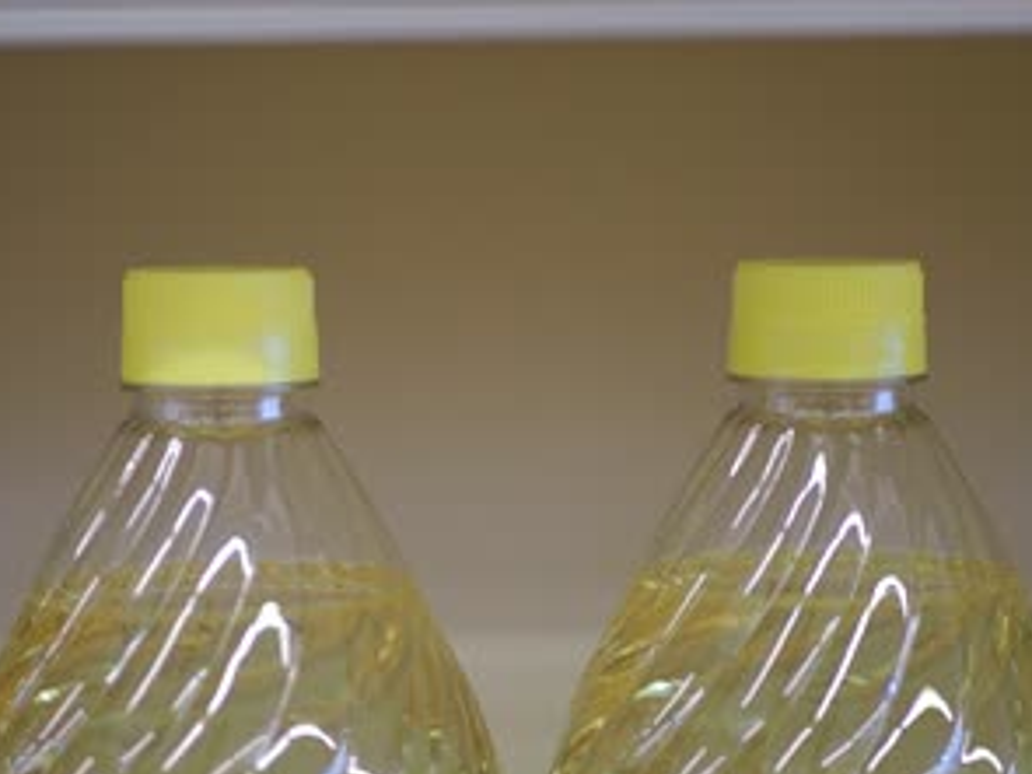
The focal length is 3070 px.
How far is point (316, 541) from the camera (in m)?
0.52
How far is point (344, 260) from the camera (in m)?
0.62
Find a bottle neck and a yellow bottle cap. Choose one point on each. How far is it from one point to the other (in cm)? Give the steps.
Bottle neck: at (827, 397), depth: about 52.2 cm
Yellow bottle cap: at (827, 320), depth: about 48.9 cm
Difference across the image: about 1.2 cm
Depth difference = 52.2 - 48.9 = 3.3 cm
Total distance = sqrt(difference across the image^2 + depth difference^2) = sqrt(1.2^2 + 3.3^2) = 3.5 cm
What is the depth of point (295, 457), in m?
0.52
